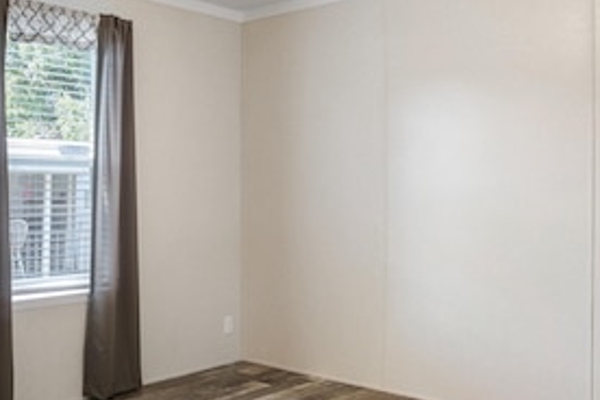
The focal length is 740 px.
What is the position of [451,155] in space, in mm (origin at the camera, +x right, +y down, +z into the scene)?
(899, -261, 4359)

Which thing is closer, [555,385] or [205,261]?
[555,385]

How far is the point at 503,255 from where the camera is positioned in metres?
4.12

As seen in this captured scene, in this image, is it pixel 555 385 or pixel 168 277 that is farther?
pixel 168 277

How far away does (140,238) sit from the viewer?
4849 mm

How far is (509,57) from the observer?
409 centimetres

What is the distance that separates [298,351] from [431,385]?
1093 mm

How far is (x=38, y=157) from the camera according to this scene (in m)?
4.35

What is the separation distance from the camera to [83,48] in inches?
178

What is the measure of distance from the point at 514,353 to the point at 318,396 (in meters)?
1.26

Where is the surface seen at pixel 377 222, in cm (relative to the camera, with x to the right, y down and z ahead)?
(50, 15, 474)

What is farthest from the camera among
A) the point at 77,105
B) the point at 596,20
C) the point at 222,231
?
the point at 222,231

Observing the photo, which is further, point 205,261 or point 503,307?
point 205,261

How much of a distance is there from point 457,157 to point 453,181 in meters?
0.14

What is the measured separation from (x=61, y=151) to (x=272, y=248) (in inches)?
64.3

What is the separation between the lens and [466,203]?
4290mm

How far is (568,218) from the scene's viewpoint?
3.86m

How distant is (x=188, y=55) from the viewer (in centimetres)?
514

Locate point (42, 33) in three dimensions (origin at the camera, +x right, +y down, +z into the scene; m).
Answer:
(-1.47, -0.95, 4.30)

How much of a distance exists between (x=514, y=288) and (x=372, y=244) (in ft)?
3.34

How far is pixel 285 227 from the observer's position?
5260 millimetres

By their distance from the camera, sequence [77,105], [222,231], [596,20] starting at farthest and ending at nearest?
[222,231] > [77,105] > [596,20]

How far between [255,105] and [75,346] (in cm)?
210
